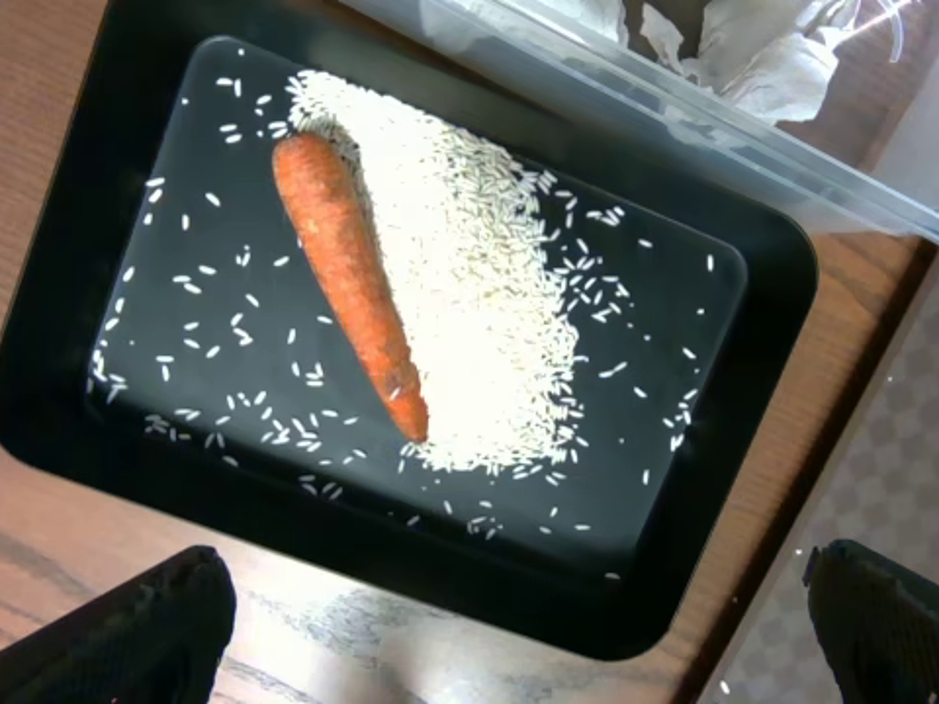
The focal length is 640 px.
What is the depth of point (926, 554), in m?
0.297
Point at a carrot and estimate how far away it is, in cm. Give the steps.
Pixel: (312, 175)
Edge pixels: (296, 138), (417, 441)
Size in the image = √((417 − 296)² + (441 − 138)²) = 326 px
Real size ≈ 12.8 cm
Distance = focal length × real size ÷ size in the image = 640 × 12.8 ÷ 326 = 25.1 cm
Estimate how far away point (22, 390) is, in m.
0.237
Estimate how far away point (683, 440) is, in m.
0.283
